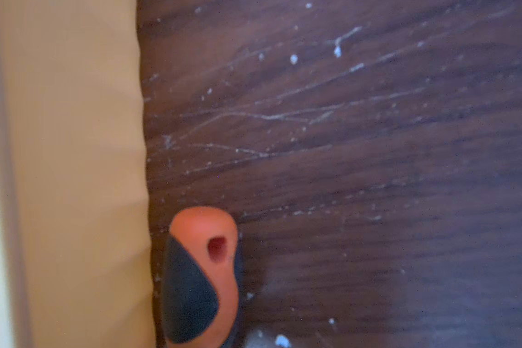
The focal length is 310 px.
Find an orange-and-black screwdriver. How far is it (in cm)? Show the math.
Pixel: (203, 262)
Edge pixels: (165, 337), (232, 342)
Size in pixels = sqrt((232 - 165)^2 + (342 - 337)^2) = 67 px
True size: about 2.0 cm
Distance = focal length * true size / size in pixels = 310 * 2.0 / 67 = 9.3 cm
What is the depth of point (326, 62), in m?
0.093
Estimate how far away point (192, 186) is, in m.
0.111
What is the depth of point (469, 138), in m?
0.083
